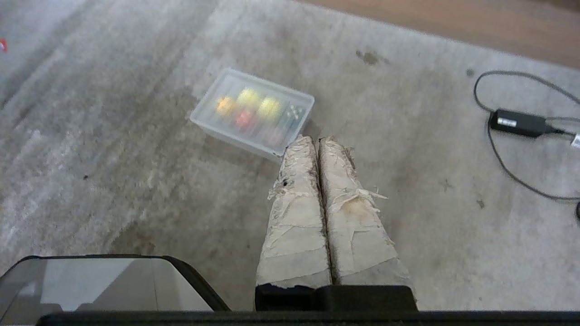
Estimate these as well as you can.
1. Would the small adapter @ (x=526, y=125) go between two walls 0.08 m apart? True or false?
True.
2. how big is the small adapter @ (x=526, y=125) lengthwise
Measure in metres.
0.180 m.
